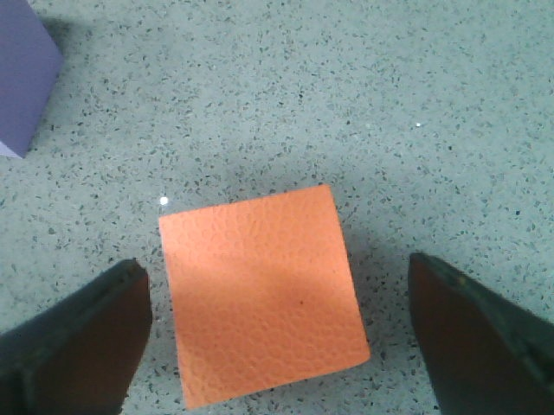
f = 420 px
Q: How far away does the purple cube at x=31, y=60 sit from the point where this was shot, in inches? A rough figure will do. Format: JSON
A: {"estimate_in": 8}
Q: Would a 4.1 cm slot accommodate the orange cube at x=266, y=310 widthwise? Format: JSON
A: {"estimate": false}
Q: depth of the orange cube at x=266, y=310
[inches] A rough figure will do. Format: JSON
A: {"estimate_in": 5}
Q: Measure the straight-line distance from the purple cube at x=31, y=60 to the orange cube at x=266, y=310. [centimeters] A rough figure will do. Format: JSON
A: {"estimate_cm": 16}
